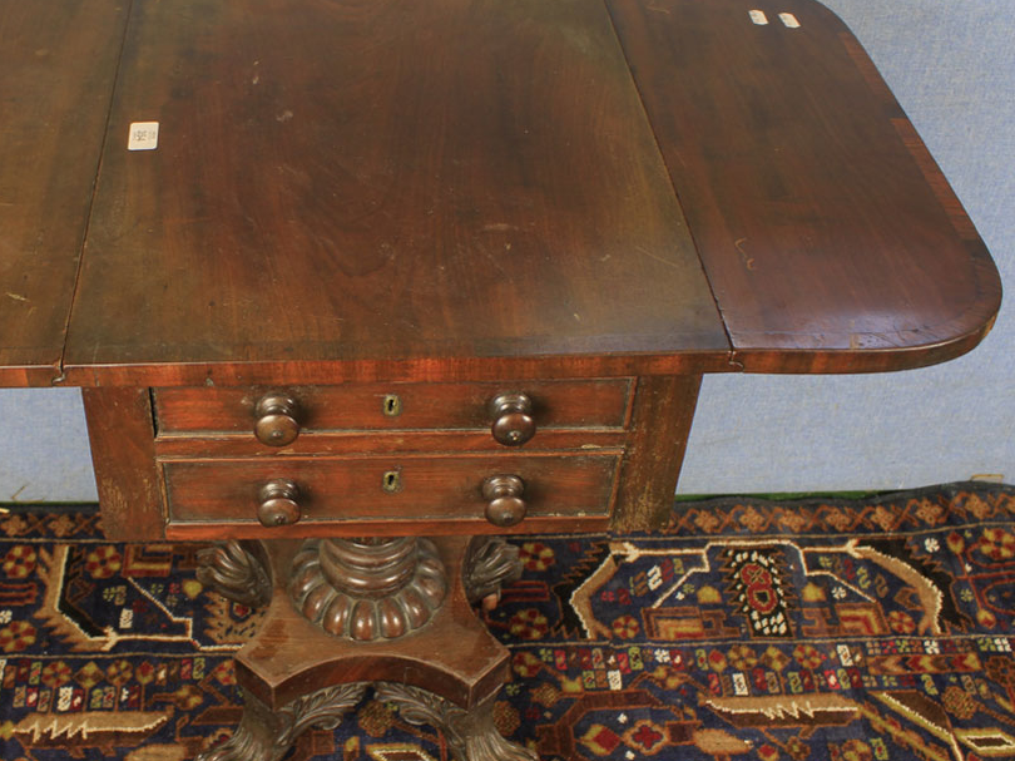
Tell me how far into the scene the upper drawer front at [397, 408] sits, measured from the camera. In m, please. 1.27 meters
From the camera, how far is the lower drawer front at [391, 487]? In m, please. 1.33 meters
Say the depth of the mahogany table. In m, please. 1.23 meters
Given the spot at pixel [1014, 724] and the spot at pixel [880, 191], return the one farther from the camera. the spot at pixel [1014, 724]
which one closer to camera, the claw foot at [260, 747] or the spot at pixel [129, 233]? the spot at pixel [129, 233]
